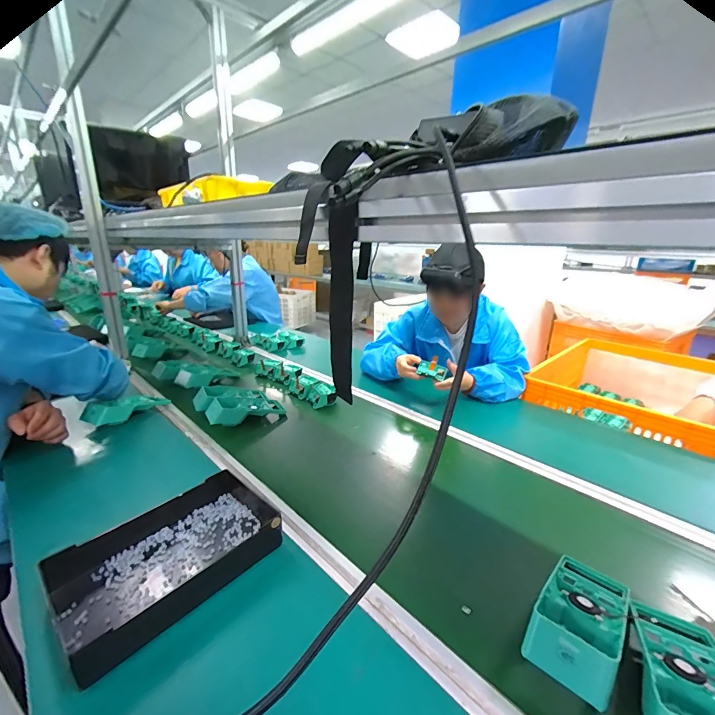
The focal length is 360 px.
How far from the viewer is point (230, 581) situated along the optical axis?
48.7cm

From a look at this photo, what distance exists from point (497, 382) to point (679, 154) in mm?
857

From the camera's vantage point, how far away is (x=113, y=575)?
1.582ft

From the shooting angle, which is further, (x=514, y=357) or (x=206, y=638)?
(x=514, y=357)

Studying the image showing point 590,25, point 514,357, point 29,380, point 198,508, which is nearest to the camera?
point 198,508

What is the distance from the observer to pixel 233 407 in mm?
903

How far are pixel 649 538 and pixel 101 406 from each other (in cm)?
133.9

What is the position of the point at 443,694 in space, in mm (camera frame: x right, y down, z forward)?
(88, 347, 374)

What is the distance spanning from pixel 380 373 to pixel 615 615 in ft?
2.55

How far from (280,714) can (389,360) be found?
85.4 centimetres

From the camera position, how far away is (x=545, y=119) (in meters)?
0.33

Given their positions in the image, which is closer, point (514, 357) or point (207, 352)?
point (514, 357)

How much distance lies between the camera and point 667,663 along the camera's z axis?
38.4cm

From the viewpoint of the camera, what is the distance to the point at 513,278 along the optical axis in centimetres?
175.6

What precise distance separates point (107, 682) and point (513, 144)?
66.6 centimetres

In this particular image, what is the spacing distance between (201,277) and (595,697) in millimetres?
2749

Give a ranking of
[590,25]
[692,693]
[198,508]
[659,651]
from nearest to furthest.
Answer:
[692,693] → [659,651] → [198,508] → [590,25]

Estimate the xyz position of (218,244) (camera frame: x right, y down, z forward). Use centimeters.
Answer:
(-51.9, -42.0, 135.3)

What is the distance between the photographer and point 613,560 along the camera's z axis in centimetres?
89.0

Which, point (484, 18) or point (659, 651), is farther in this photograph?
point (484, 18)

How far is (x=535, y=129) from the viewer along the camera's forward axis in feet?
1.07

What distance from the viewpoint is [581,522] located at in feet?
3.12

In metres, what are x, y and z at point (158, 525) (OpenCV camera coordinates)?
(-0.301, 0.254, 0.548)
